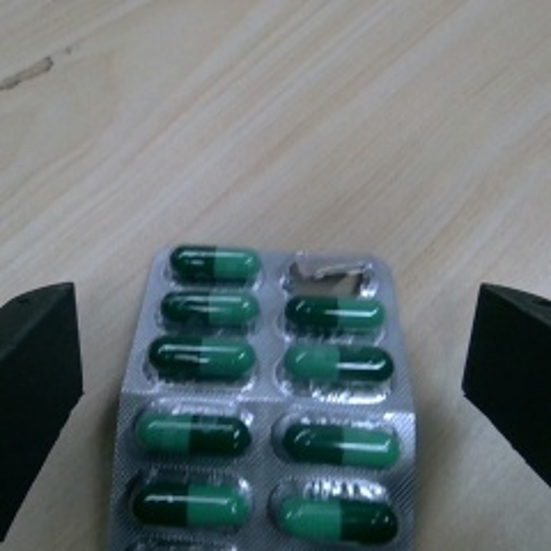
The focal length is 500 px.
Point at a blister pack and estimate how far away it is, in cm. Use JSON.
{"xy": [265, 441], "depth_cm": 9.8}
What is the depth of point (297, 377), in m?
0.10
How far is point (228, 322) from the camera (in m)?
0.11
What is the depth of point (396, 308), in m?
0.11
